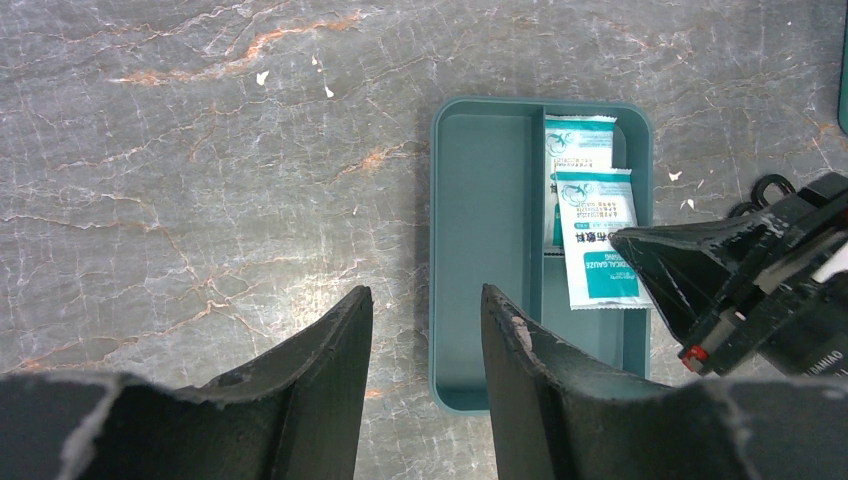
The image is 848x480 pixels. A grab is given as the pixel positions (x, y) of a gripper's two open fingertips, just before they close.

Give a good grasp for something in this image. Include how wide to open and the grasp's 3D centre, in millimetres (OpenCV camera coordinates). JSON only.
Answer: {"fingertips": [[419, 404], [452, 374]], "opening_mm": 32, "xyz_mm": [4, 107, 311]}

